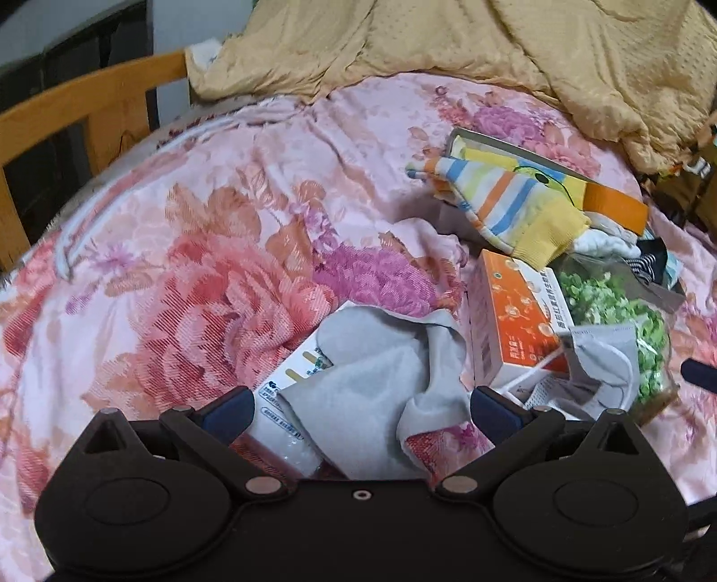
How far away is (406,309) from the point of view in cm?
24.2

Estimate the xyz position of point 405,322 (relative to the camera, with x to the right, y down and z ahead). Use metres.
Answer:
(0.026, 0.009, 0.201)

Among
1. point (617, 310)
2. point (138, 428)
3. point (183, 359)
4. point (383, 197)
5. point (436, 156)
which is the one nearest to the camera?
point (138, 428)

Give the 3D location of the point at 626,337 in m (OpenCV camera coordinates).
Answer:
(0.184, 0.020, 0.179)

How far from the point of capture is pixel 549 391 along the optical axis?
0.179 meters

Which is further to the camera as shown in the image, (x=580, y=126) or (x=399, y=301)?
(x=580, y=126)

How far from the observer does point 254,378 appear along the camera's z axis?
19.0 centimetres

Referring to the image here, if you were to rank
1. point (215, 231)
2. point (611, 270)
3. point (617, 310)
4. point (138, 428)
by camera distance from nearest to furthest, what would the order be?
point (138, 428) → point (215, 231) → point (617, 310) → point (611, 270)

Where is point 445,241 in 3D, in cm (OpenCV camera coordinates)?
(7.4, -5.9, 28.8)

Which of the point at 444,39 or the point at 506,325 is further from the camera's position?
the point at 444,39

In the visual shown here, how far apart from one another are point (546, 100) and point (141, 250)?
2.255 ft

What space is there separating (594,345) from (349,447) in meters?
0.153

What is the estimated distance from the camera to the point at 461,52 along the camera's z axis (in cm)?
46.4

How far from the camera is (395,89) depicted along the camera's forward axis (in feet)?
1.606

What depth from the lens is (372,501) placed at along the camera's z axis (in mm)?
57

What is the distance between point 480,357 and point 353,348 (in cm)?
9.8

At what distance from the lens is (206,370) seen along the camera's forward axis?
0.166 metres

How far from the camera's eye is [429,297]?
251mm

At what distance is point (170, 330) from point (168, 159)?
0.192 meters

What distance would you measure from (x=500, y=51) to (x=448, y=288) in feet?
1.914

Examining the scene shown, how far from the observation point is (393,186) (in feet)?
1.246

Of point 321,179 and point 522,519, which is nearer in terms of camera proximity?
point 522,519

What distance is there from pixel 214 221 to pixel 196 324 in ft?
0.283
